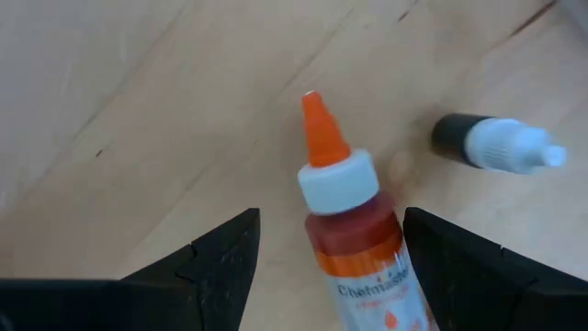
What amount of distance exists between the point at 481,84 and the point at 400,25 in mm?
43

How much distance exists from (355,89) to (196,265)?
3.49 inches

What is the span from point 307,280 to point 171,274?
0.294ft

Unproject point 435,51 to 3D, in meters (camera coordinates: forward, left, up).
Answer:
(0.118, -0.056, 0.047)

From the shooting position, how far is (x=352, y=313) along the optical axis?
0.346 ft

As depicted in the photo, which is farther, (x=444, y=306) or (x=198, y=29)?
(x=198, y=29)

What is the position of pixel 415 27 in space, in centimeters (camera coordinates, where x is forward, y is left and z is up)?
(11.5, -4.7, 5.5)

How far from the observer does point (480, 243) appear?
7.4cm

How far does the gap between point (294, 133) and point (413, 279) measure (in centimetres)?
7.2

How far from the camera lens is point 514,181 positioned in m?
0.13

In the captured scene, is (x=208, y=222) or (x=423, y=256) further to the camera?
(x=208, y=222)

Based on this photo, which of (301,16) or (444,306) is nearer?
(444,306)

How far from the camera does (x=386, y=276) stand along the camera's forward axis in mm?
100

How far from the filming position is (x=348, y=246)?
98 mm

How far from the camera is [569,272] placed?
0.14m

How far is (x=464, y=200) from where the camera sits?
0.439ft

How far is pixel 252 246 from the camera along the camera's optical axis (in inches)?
3.74

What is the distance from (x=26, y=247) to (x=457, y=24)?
0.666ft

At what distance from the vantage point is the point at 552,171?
0.434 feet

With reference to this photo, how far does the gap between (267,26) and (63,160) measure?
0.10 m

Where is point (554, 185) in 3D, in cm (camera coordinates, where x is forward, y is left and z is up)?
(13.4, -11.7, -0.8)
